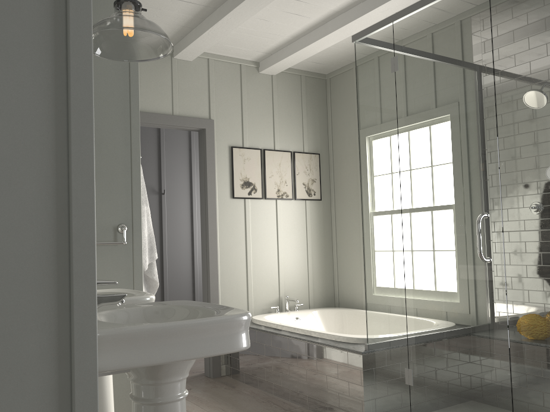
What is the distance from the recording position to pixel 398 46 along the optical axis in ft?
9.66

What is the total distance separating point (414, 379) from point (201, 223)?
231 centimetres

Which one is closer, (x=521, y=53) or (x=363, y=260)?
(x=521, y=53)

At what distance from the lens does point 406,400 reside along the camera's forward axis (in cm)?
286

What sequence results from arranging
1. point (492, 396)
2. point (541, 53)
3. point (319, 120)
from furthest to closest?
point (319, 120)
point (492, 396)
point (541, 53)

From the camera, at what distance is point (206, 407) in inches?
140

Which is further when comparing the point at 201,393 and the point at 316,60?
the point at 316,60

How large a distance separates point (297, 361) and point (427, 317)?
115cm

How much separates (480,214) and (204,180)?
2.55 m

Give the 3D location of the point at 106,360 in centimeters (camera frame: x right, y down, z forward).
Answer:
(-44, 40, 133)

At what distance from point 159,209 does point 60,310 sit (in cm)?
454

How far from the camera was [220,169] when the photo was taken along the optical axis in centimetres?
455

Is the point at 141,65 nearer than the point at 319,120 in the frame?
Yes

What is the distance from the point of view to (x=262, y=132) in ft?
15.9

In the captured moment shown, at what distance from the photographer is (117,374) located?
291 centimetres

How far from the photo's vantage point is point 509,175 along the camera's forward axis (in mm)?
2395

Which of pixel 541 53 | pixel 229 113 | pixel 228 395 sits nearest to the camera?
pixel 541 53

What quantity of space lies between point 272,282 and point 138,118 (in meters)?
2.20

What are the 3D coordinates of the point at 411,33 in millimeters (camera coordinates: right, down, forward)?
(728, -924, 2874)

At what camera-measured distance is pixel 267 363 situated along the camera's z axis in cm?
388

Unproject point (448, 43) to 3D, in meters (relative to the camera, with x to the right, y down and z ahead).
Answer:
(0.86, -0.81, 2.68)

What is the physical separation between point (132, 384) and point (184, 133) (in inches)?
175

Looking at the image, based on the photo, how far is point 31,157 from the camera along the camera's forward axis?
1115 mm
